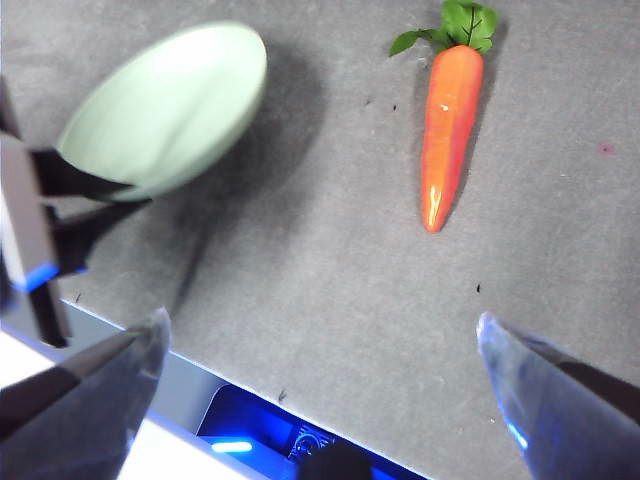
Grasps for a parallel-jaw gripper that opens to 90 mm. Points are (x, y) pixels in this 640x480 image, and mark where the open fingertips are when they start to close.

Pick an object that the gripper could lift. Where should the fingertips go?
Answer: [[411, 144], [482, 151]]

